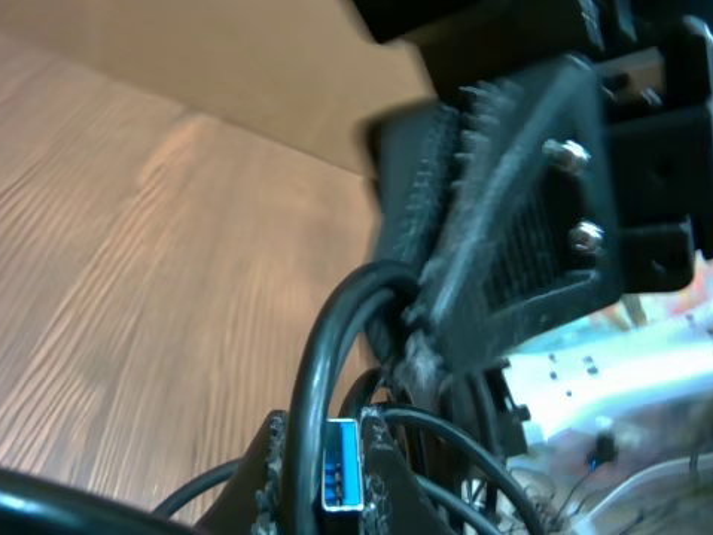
### Find which of point 587,266 and point 413,63 lies farther from the camera.
point 413,63

### quick q: point 206,452 farther from cam than point 149,58?
nope

### What depth would a depth sensor at the camera report for point 115,192?
~60.5 centimeters

### From this vantage point, how far off is point 203,48?
~75.1 centimeters

### Straight-line distance, point 149,58 to point 206,452?
~63.2 centimeters

### What's the distance from my viewpoint to point 499,26?
~13.6 centimeters

